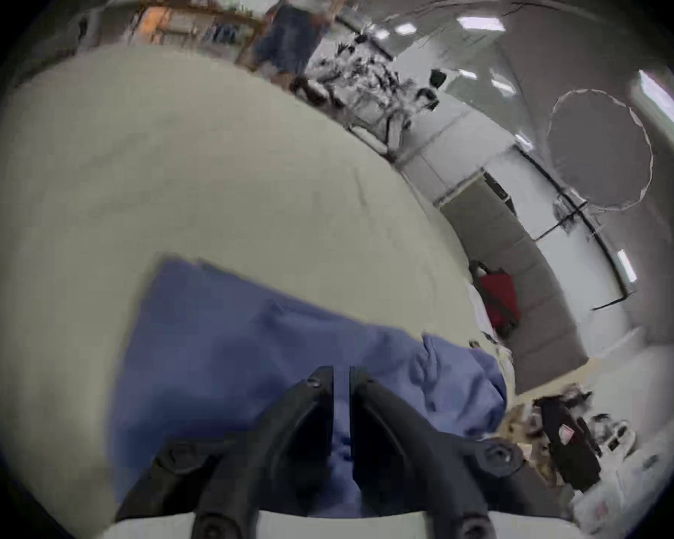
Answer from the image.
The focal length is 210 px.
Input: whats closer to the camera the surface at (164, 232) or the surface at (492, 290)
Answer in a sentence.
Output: Weighing the surface at (164, 232) against the surface at (492, 290) for camera distance, the nearer is the surface at (164, 232).
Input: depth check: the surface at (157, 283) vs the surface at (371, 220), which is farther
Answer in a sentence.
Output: Comparing the surface at (371, 220) and the surface at (157, 283), the more distant object is the surface at (371, 220).
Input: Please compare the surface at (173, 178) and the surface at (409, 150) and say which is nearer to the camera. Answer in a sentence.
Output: Of the surface at (173, 178) and the surface at (409, 150), the one in front from the camera's view is the surface at (173, 178).
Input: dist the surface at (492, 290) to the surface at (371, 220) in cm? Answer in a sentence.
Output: The 3D distance between the surface at (492, 290) and the surface at (371, 220) comes to 65.9 cm.
